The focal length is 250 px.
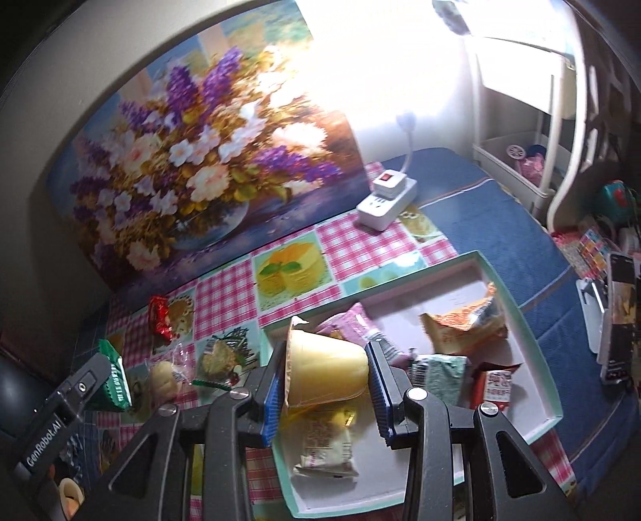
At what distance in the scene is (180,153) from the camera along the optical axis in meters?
0.30

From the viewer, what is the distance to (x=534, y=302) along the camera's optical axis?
0.23m

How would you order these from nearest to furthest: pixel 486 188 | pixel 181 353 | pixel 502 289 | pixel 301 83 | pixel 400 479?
1. pixel 400 479
2. pixel 502 289
3. pixel 301 83
4. pixel 181 353
5. pixel 486 188

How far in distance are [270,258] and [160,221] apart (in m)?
0.22

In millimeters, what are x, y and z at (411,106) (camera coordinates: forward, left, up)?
(399, -184, 373)

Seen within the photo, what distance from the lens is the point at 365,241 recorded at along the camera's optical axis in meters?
0.37

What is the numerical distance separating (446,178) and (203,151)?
430 millimetres

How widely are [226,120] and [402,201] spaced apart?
0.30 m

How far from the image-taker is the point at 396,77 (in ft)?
1.13

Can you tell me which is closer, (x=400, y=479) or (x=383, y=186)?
(x=400, y=479)

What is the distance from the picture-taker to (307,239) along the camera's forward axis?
404 millimetres

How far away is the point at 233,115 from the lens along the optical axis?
0.943ft

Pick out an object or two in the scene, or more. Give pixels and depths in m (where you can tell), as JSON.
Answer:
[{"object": "white power strip", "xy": [387, 200], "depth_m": 0.359}, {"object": "yellow pudding cup", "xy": [325, 371], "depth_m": 0.098}, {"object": "green packet", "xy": [114, 379]}]

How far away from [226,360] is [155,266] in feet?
0.88

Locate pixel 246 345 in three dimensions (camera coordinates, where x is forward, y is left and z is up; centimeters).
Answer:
(32.5, 10.9, -8.9)

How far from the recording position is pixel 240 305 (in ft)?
1.20

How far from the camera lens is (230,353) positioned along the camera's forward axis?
12.07 inches

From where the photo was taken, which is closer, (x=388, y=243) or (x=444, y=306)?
(x=444, y=306)
